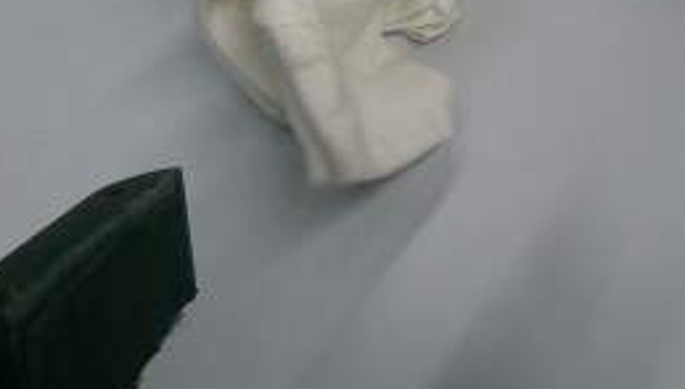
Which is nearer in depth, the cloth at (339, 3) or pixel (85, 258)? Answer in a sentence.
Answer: From the camera's viewpoint, the closer of the cloth at (339, 3) and pixel (85, 258) is pixel (85, 258).
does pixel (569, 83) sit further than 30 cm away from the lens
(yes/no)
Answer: No.
